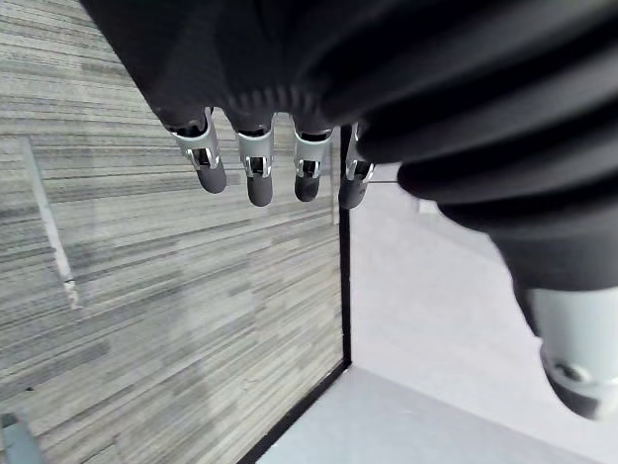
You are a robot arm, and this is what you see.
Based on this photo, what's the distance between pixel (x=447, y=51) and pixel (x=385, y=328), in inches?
I'd say 54.9 in.
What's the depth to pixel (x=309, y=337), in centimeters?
106.5 cm, roughly.
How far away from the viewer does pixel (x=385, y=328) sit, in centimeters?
Maybe 132.3 cm.
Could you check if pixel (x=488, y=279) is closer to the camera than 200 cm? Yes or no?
Yes
